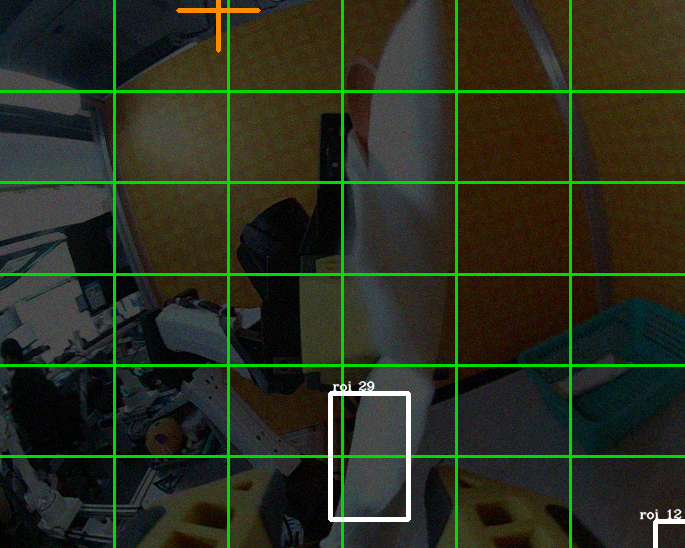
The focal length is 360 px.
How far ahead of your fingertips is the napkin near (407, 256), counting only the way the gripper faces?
Looks like 1.8 centimetres.

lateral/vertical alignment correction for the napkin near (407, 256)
1.1 centimetres right and 5.6 centimetres up, then it's aligned.

